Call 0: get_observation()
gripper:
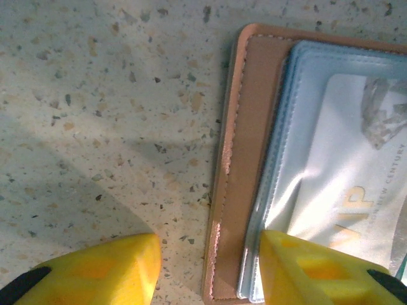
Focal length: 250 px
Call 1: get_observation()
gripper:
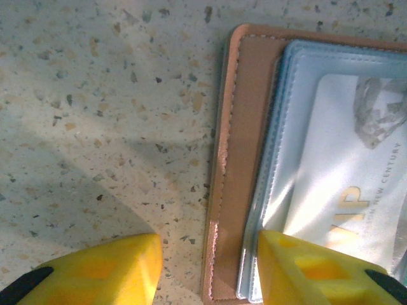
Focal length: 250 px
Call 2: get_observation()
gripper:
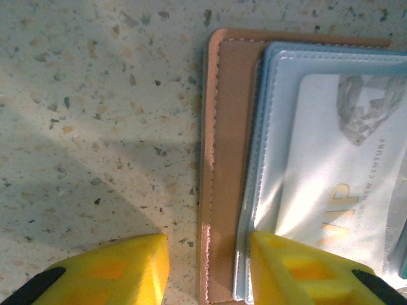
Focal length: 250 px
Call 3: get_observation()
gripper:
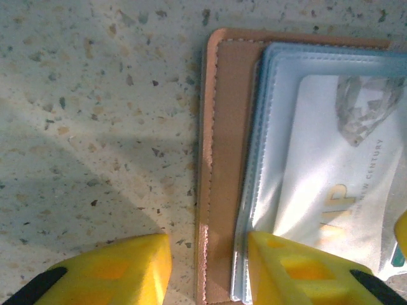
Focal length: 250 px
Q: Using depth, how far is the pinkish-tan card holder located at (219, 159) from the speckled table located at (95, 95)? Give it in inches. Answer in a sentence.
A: The distance of the pinkish-tan card holder located at (219, 159) from the speckled table located at (95, 95) is about 1.6 in.
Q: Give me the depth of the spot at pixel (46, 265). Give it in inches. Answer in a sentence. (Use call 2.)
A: The spot at pixel (46, 265) appears at a camera distance of 3.3 in.
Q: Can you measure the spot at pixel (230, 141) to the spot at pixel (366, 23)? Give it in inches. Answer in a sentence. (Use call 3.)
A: The distance separating the spot at pixel (230, 141) and the spot at pixel (366, 23) is roughly 2.3 in.
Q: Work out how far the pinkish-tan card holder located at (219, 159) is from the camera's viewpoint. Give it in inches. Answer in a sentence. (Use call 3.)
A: From the lens, the pinkish-tan card holder located at (219, 159) is about 3.2 in away.
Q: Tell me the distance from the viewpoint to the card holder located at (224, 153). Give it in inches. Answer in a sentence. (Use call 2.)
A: The card holder located at (224, 153) sits 3.2 in from the camera.
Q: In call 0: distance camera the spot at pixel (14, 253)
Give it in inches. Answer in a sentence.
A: The distance from the camera to the spot at pixel (14, 253) is 3.2 in.
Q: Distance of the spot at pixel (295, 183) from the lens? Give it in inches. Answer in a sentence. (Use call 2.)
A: Seen from the camera, the spot at pixel (295, 183) lies at a depth of 3.3 in.
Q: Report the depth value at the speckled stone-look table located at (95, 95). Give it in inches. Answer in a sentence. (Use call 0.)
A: From where the picture was taken, the speckled stone-look table located at (95, 95) is about 2.8 in away.
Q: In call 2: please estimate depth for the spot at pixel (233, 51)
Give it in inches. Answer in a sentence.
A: Judging by eye, the spot at pixel (233, 51) is 2.9 in from the camera.
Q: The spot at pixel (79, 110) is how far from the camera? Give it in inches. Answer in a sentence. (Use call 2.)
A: The distance between the lens and the spot at pixel (79, 110) is 2.8 in.
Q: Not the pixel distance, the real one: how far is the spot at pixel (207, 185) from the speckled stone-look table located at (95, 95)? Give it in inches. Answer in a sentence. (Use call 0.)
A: The actual distance between the spot at pixel (207, 185) and the speckled stone-look table located at (95, 95) is close to 1.8 in.
